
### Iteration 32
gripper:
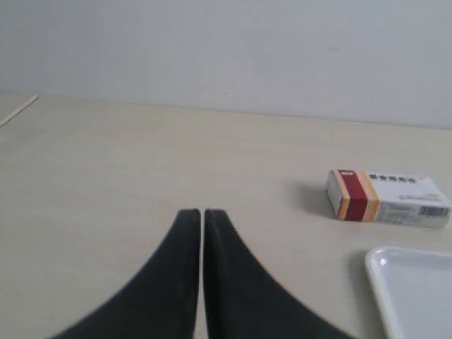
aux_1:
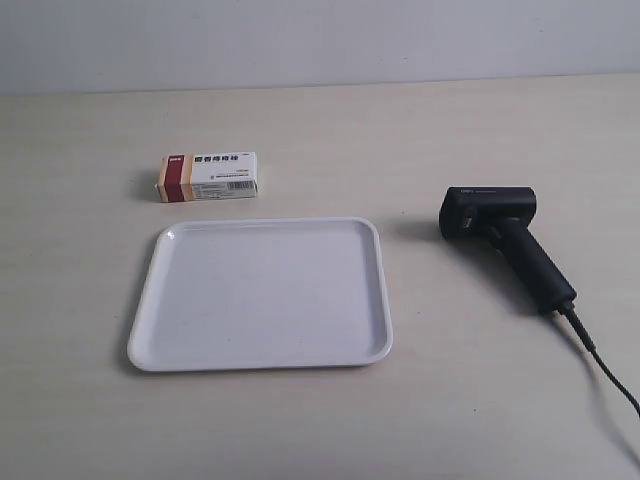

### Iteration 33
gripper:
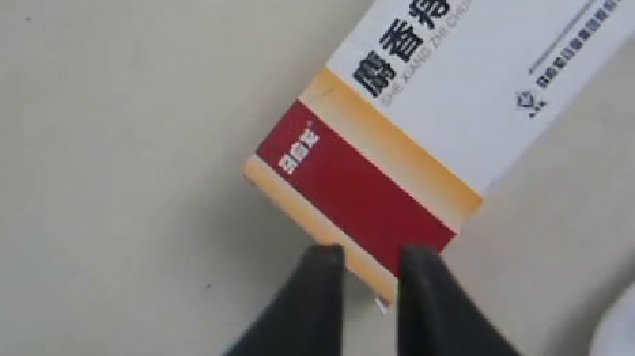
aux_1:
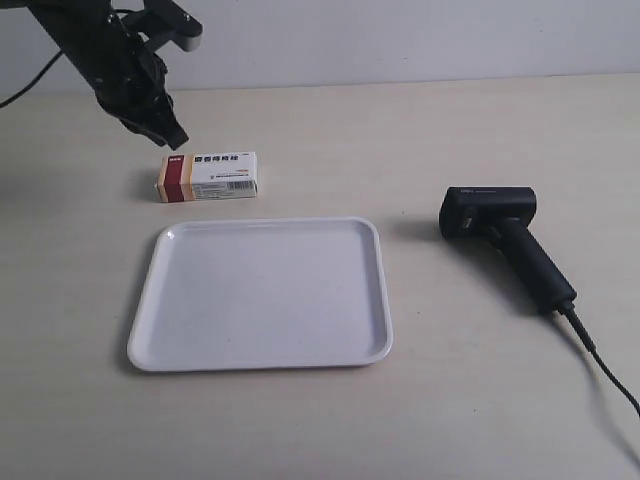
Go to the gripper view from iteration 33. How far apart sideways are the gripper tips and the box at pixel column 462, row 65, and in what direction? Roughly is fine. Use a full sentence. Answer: Relative to the jaws, the side-to-side position of the box at pixel column 462, row 65 is 1 inch to the right.
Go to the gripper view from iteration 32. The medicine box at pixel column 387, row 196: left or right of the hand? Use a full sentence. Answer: Compared with the jaws, the medicine box at pixel column 387, row 196 is off to the right.
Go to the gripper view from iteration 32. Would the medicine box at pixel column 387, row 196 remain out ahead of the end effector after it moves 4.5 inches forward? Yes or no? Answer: Yes
